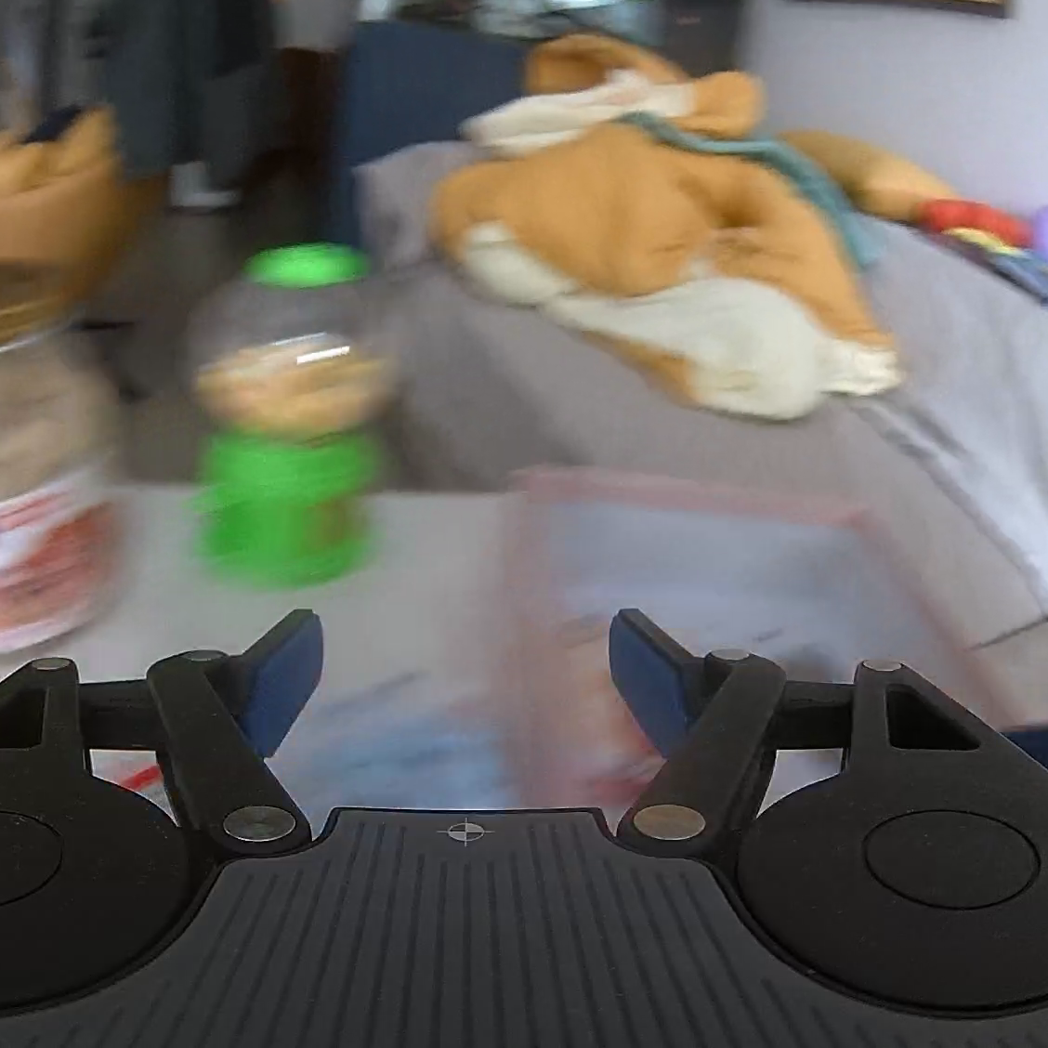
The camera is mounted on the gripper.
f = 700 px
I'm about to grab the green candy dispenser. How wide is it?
approximately 7.4 centimeters

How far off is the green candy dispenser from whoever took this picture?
approximately 28.5 centimeters

